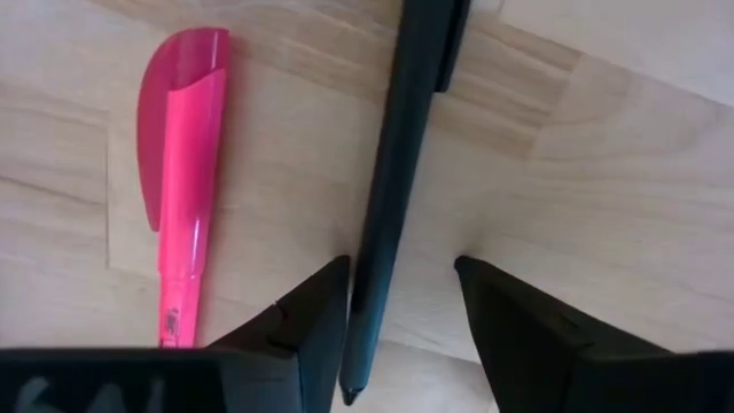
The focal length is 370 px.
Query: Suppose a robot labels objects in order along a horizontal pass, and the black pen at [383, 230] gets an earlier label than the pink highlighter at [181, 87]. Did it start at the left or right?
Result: Right
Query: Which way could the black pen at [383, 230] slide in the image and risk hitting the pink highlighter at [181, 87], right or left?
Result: Left
